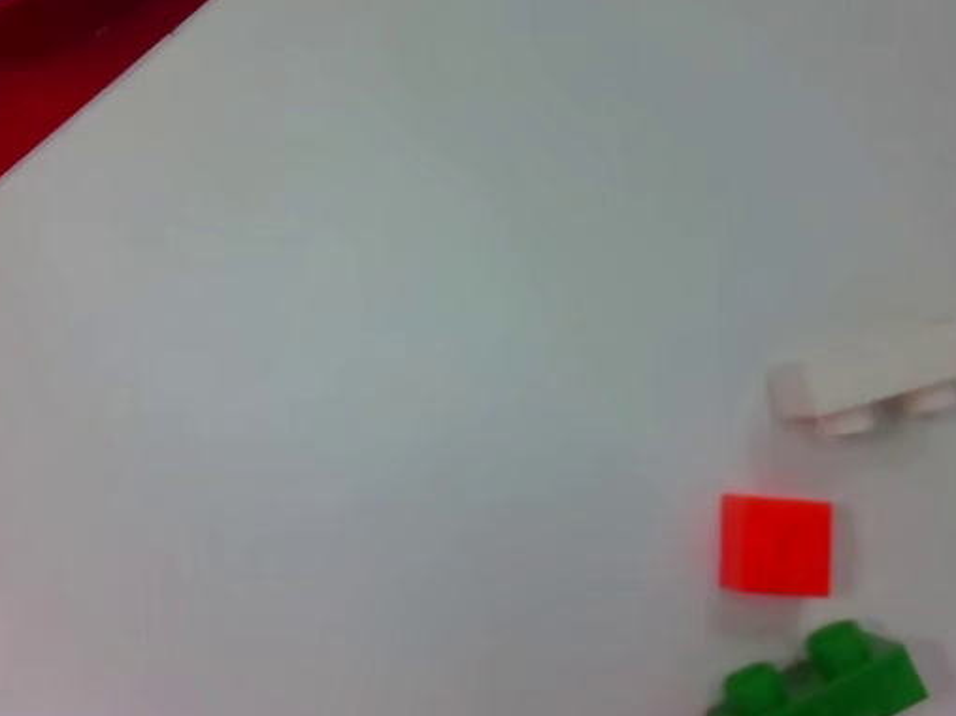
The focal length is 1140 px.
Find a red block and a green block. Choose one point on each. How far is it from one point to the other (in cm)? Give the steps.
Red block: at (774, 537), depth ≈ 18.9 cm
Green block: at (857, 679), depth ≈ 18.2 cm
Offset across the image ≈ 2.3 cm
Depth offset = 18.9 − 18.2 = 0.7 cm
Distance = √(offset across the image² + depth offset²) = √(2.3² + 0.7²) = 2.4 cm
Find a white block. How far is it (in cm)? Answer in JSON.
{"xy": [832, 387], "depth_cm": 18.8}
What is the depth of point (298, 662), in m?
0.187
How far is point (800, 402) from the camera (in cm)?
19.2
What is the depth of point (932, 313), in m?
0.206
